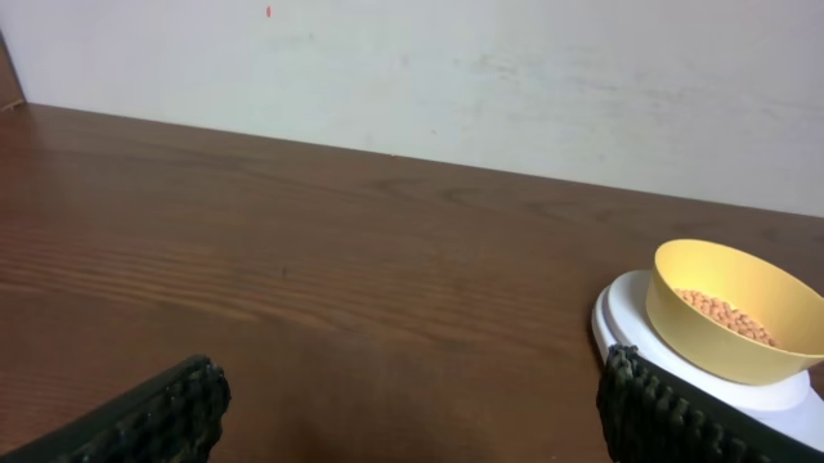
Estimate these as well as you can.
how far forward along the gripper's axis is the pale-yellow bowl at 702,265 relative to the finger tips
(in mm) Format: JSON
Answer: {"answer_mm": 224}
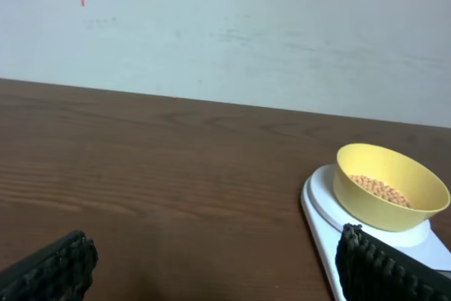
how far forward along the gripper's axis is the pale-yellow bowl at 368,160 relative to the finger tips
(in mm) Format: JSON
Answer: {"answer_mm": 243}
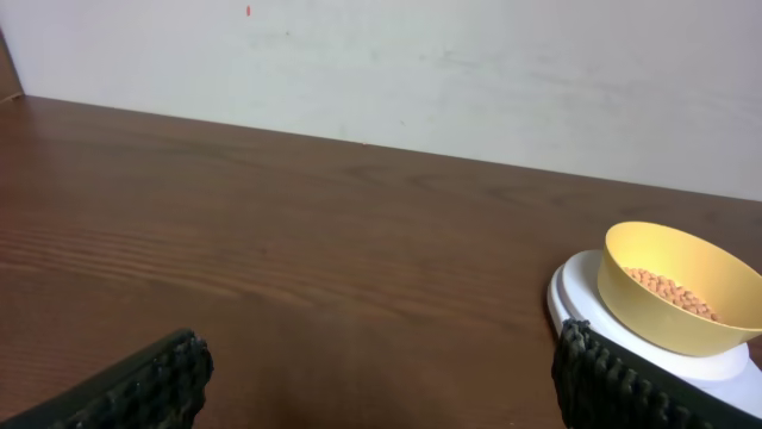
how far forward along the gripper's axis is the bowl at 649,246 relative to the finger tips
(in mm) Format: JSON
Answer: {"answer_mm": 224}
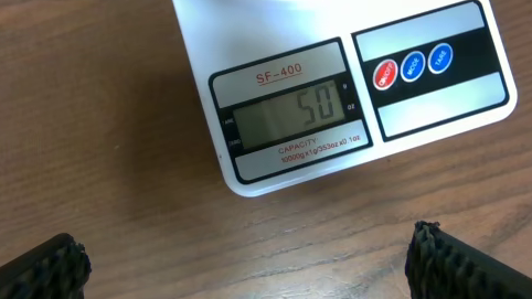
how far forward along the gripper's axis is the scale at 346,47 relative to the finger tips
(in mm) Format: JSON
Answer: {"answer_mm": 104}
